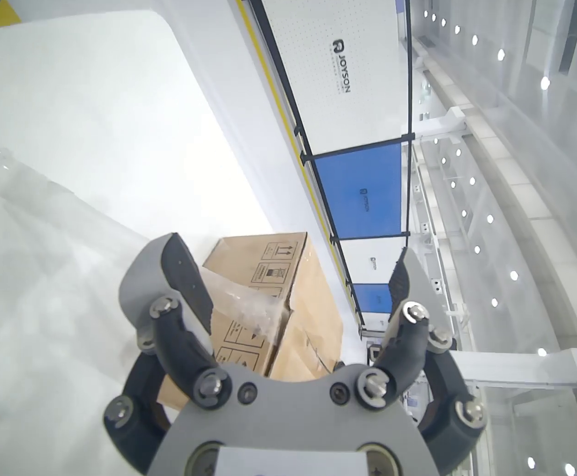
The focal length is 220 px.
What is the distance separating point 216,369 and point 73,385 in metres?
0.25

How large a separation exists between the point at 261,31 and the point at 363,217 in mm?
2094

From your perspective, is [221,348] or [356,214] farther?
[356,214]

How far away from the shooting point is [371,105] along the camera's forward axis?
6.003 ft

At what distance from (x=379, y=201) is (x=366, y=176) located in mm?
355

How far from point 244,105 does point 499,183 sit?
611.4 centimetres

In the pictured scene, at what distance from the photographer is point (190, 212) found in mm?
341

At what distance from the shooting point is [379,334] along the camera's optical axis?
4691 mm

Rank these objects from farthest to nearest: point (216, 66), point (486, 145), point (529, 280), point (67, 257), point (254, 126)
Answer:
point (486, 145), point (529, 280), point (254, 126), point (216, 66), point (67, 257)

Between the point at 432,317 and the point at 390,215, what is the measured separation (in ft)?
9.21

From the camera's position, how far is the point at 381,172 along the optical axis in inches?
89.27

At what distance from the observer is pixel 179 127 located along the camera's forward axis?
33.2 cm

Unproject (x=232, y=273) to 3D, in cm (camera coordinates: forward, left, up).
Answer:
(31.1, 7.8, -5.0)

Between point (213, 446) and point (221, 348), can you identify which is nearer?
point (213, 446)

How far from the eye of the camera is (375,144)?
207.7 centimetres

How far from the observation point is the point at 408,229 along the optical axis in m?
2.69

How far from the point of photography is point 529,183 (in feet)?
13.55

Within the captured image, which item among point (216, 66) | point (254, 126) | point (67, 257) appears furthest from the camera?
point (254, 126)

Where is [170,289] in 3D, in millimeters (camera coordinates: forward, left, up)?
(83, 45, -20)

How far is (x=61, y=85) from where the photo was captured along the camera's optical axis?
201 millimetres

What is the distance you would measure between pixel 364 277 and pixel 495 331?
12.679 feet

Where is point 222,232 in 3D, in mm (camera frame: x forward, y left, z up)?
(399, 120, 10)

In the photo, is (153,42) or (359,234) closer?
(153,42)
